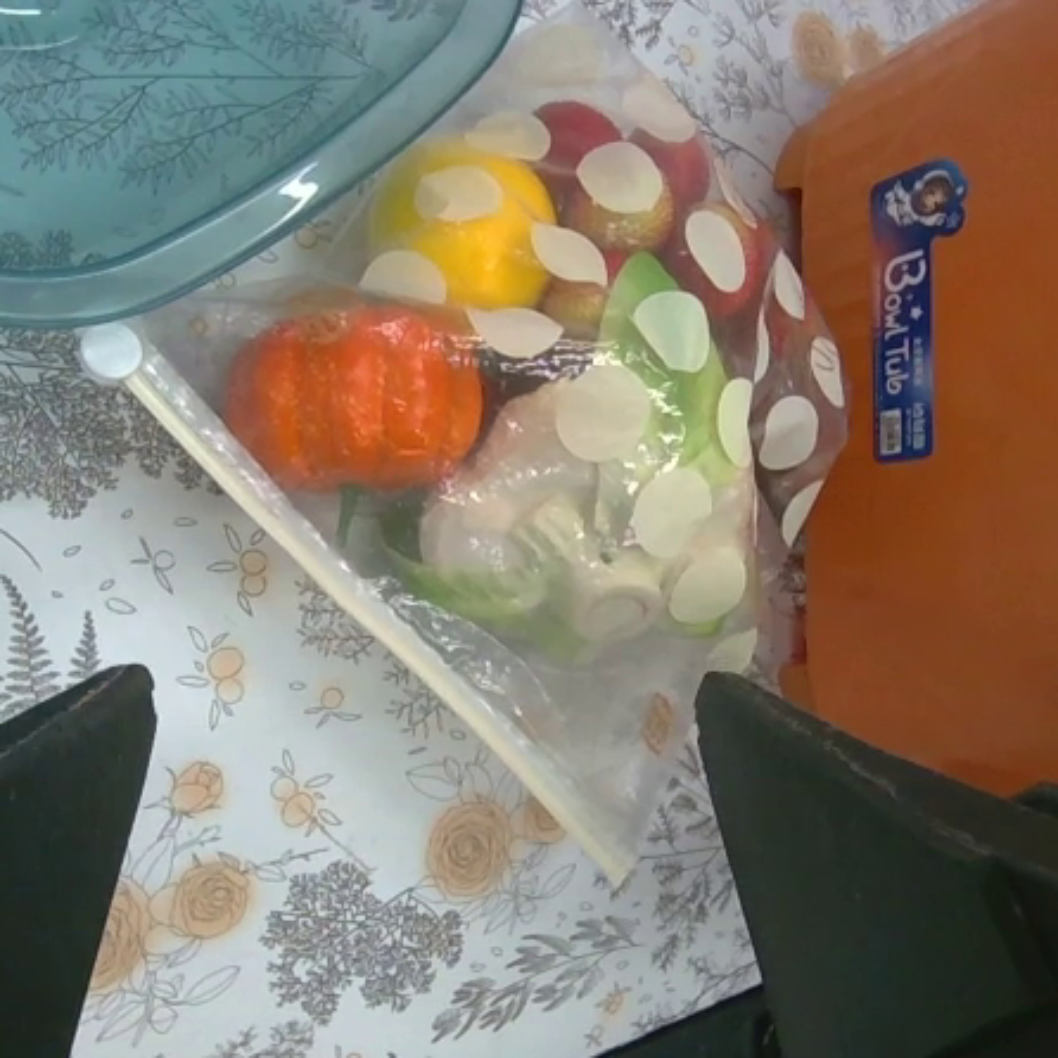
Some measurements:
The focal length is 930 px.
1. If pixel rows were numbered from the bottom of the photo upward, which of the orange pumpkin or the yellow lemon would sit on a higher-numbered row?
the yellow lemon
2. To make the centring error on the orange pumpkin worse, should the camera be rotated right or left?
right
